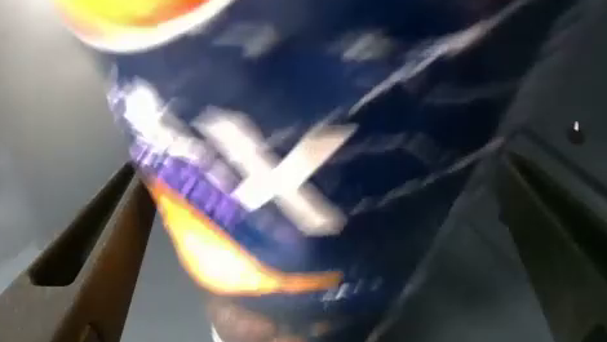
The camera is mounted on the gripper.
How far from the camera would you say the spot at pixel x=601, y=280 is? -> Maybe 76 millimetres.
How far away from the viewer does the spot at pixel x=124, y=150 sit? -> 217 millimetres or so.
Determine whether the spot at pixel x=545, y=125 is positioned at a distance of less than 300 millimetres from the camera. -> Yep.
